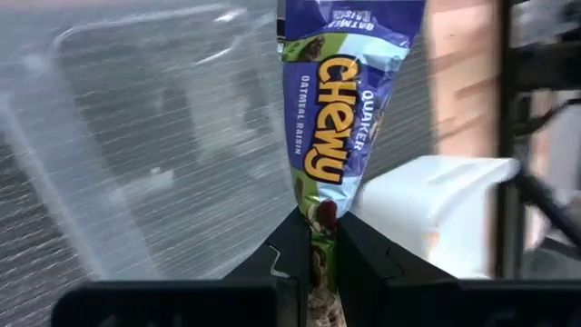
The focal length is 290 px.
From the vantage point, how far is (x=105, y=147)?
0.169 meters

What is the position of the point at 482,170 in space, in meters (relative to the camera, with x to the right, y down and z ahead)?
(0.165, 0.004, 0.254)

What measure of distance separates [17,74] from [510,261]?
641mm

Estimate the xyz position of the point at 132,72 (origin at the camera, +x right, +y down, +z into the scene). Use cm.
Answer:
(-9.3, -5.4, 16.8)

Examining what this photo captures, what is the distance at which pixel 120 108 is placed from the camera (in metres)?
0.169

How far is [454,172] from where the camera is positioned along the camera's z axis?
26.5 centimetres

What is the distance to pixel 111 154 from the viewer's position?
0.561ft

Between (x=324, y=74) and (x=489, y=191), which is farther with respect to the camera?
(x=489, y=191)

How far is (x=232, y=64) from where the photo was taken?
0.651 ft

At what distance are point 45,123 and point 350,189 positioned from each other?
16.4 cm

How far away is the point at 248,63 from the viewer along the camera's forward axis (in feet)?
0.671

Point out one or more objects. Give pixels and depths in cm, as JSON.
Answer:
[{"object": "blue Chewy bar", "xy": [338, 109], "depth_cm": 8.0}]

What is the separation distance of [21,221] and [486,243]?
549mm

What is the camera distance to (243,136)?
212 mm

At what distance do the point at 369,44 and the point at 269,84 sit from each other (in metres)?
0.146

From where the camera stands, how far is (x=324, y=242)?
3.35 inches

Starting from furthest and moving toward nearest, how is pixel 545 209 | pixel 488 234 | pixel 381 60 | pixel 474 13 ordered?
pixel 488 234 → pixel 545 209 → pixel 474 13 → pixel 381 60

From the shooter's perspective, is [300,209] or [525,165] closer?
[300,209]
